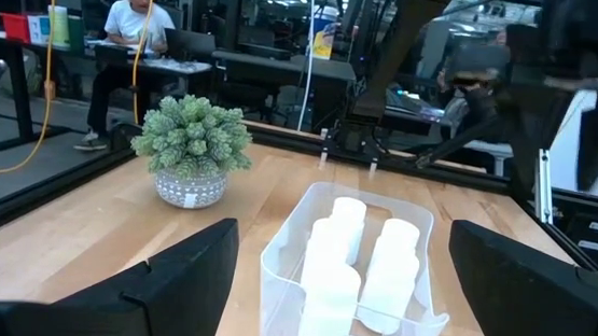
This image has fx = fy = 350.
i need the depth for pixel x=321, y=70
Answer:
I'd estimate 115.3 centimetres.
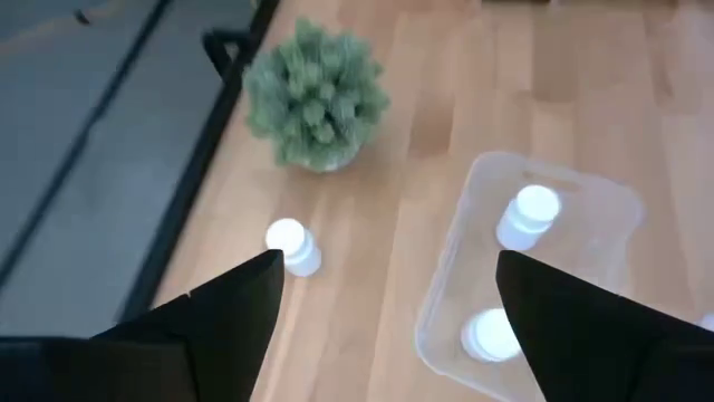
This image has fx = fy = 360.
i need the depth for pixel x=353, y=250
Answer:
I'd estimate 38.8 centimetres.
